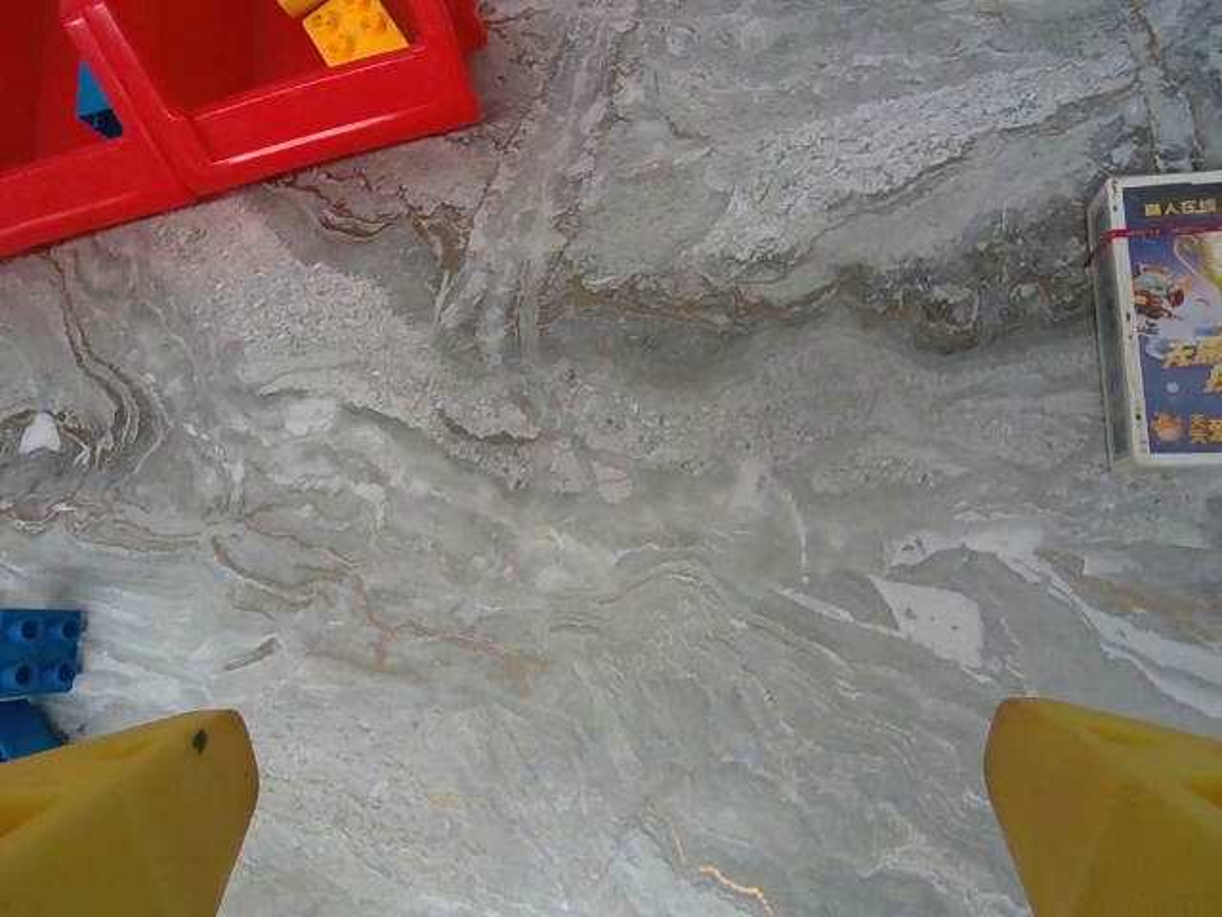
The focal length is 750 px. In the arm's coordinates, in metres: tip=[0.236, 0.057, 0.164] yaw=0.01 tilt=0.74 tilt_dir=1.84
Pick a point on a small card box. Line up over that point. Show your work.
Small card box: pixel (1159, 316)
Where the gripper would land: (731, 694)
Gap right in the picture: about 0.130 m
Gap up in the picture: about 0.103 m
Picture right, in the arm's axes = (cos(yaw), sin(yaw)) = (cos(0.01), sin(0.01)) = (1.000, 0.010)
Picture up, in the arm's axes = (-sin(yaw), cos(yaw)) = (-0.010, 1.000)
Move = gap right * picture right + gap up * picture up = 0.130 * (1.000, 0.010) + 0.103 * (-0.010, 1.000) = (0.129, 0.104) m
Target = tip + move = (0.236, 0.057) + (0.129, 0.104) = (0.365, 0.161) m
Length of the move = sqrt(0.129^2 + 0.104^2) = 0.166 m
Already lined up (within 0.02 m)? 0.166 >= 0.02, so no
